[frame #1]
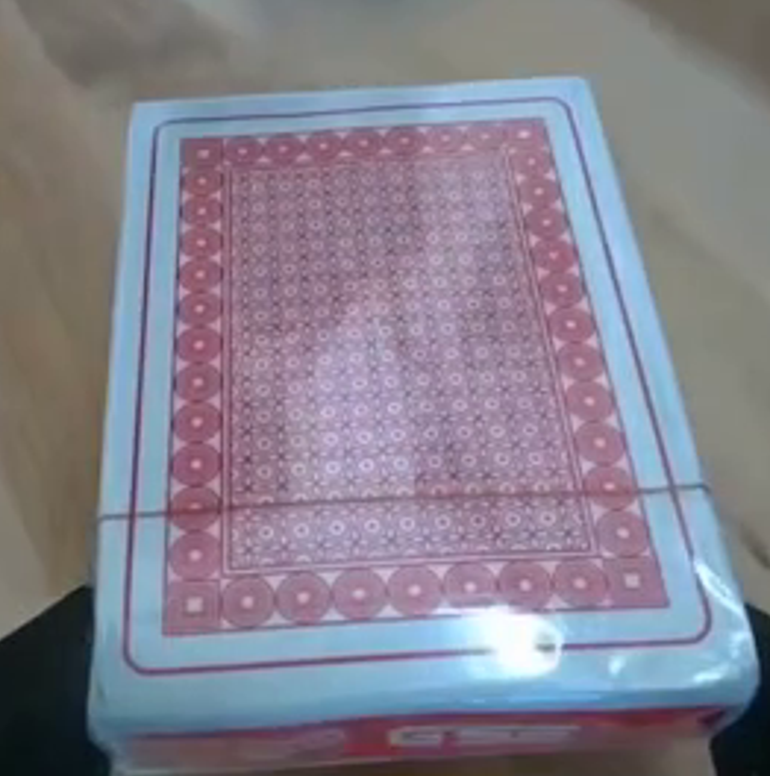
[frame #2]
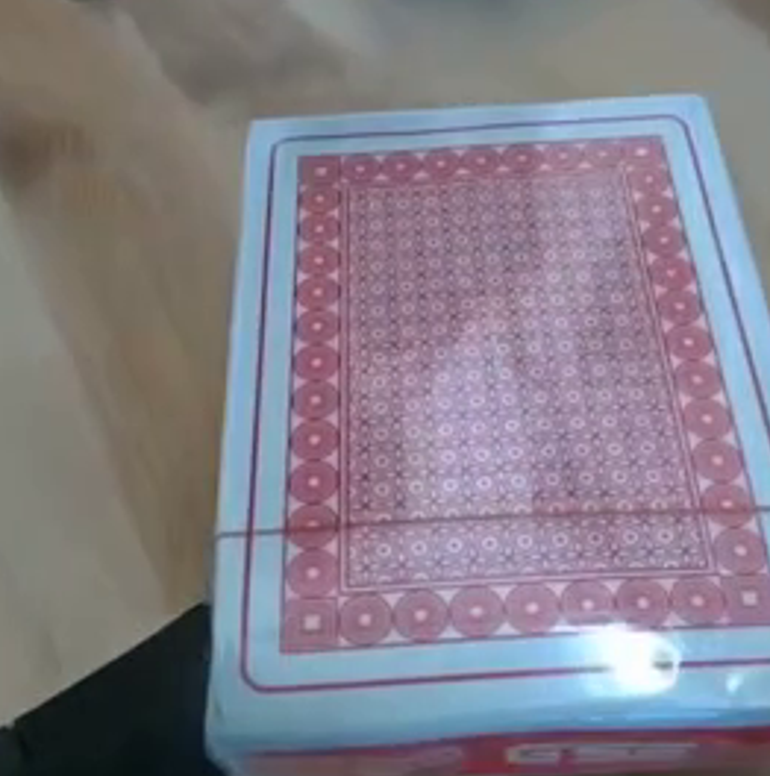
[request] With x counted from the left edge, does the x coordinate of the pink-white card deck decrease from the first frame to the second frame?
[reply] no
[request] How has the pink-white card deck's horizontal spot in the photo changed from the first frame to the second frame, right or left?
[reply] right
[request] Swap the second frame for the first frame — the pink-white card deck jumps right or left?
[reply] left
